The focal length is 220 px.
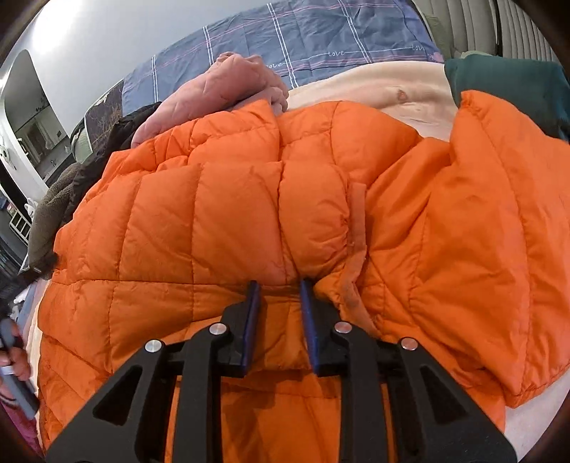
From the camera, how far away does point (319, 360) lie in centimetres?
6.4

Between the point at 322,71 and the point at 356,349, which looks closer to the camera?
the point at 356,349

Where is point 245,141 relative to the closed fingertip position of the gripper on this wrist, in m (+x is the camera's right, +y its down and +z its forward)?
(-0.026, -0.100, 0.021)

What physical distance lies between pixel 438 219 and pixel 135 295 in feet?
0.533

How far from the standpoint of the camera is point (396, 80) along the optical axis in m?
0.351

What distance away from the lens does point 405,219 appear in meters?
0.091

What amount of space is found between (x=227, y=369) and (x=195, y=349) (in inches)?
0.52

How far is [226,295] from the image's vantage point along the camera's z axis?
0.344 feet

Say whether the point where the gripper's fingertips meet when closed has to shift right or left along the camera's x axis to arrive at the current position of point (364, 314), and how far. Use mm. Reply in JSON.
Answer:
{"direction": "right", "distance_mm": 36}

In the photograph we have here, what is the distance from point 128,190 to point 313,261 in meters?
0.132

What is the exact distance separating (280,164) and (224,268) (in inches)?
2.52

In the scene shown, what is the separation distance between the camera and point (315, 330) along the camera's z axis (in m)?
0.076

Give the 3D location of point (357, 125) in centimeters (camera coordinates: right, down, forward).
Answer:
(5.5, -7.2, 13.5)

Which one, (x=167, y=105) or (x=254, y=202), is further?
(x=167, y=105)

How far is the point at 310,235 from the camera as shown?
100 millimetres

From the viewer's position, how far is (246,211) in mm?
108

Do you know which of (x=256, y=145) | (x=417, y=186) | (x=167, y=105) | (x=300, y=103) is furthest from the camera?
(x=300, y=103)

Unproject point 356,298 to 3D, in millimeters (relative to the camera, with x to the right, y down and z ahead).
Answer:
(33, 31, 87)

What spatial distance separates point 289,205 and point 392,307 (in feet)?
0.227

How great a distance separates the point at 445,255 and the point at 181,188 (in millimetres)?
138

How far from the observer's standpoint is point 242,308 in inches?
3.49

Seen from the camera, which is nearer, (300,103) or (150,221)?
(150,221)

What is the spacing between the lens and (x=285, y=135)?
6.22 inches

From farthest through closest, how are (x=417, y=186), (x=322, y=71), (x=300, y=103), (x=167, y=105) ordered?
(x=322, y=71) → (x=300, y=103) → (x=167, y=105) → (x=417, y=186)

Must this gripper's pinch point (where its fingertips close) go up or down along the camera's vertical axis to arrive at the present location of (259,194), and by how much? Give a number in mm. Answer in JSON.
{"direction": "up", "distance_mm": 53}

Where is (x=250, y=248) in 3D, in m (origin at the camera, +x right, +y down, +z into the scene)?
(-0.014, 0.010, 0.105)

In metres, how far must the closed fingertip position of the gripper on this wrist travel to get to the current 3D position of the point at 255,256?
0.035
